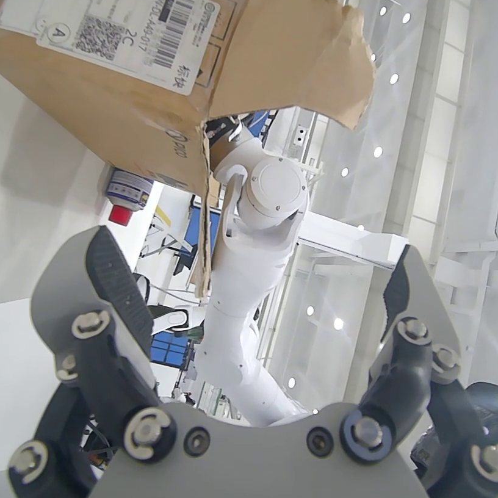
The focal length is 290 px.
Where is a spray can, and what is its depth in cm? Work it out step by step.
Pixel: (129, 190)
Edges: (106, 192), (145, 205)
Size in pixels = √((145 - 106)² + (205 - 192)²) = 41 px
Real size ≈ 6.4 cm
Depth = focal length · real size / size in pixels = 290 · 6.4 / 41 = 45.3 cm
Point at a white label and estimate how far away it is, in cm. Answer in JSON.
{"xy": [121, 16], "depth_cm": 18.8}
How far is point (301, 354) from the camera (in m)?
6.59
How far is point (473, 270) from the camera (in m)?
4.85
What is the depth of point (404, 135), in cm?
588.6
